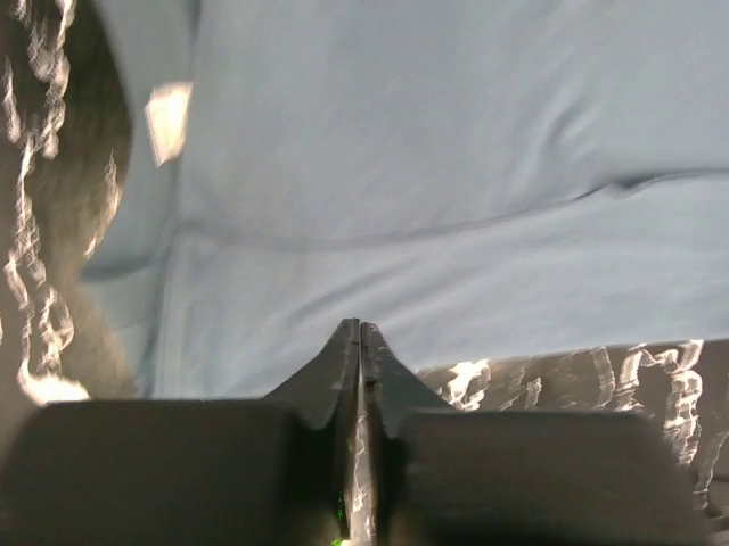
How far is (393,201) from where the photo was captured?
23.4cm

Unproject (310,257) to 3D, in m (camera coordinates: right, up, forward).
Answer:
(-0.029, 0.010, 0.231)

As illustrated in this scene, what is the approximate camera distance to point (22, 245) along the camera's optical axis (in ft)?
0.646

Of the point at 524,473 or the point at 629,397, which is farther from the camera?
the point at 629,397

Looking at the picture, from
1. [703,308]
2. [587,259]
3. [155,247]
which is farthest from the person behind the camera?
[703,308]

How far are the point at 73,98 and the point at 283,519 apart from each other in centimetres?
21.5

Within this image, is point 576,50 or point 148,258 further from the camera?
point 576,50

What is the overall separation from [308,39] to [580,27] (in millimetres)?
148

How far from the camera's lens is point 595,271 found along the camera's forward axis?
277 millimetres

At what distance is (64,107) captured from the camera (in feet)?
0.618

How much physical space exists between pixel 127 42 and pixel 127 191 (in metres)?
0.063

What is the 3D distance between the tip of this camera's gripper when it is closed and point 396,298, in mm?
102

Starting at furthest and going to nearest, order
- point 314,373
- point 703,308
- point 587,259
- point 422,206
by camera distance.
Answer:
point 703,308
point 587,259
point 422,206
point 314,373

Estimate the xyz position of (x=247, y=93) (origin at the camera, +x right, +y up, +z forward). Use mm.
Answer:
(-55, 85, 205)

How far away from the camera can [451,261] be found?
0.251 m

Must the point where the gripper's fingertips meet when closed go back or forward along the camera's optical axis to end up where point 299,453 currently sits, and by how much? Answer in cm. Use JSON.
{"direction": "back", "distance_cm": 10.8}

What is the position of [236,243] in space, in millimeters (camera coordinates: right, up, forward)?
(-64, 16, 220)

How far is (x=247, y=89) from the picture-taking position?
0.204 meters

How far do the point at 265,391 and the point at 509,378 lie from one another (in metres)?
0.151

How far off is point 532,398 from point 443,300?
0.099 meters

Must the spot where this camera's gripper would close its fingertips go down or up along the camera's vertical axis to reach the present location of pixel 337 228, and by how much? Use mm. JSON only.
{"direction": "up", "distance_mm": 45}

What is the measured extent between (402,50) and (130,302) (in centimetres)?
18.1

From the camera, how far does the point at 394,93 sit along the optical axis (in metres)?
0.221

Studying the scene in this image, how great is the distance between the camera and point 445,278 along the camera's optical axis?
25.3 cm

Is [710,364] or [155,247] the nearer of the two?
[155,247]

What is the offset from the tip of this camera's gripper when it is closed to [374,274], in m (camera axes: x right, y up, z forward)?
(0.006, 0.021, 0.093)

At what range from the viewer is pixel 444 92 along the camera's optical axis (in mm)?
226
